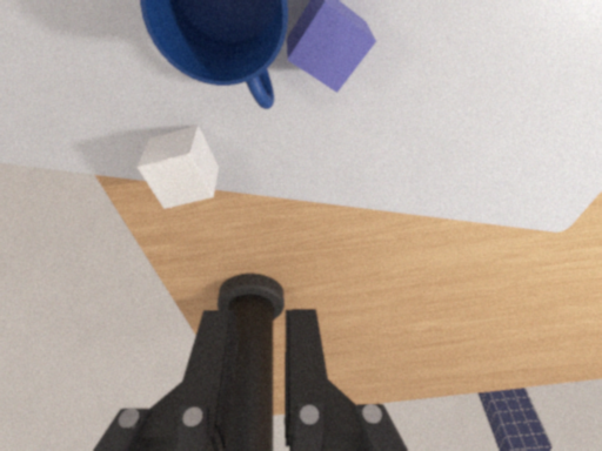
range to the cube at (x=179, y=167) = 35 centimeters
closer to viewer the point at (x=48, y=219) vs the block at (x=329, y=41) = the block at (x=329, y=41)
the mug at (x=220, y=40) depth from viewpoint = 32 centimeters
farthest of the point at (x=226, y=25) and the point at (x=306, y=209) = the point at (x=306, y=209)
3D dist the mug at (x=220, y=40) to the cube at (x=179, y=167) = 11 centimeters
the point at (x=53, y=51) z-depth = 33 centimeters
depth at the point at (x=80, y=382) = 235 centimeters
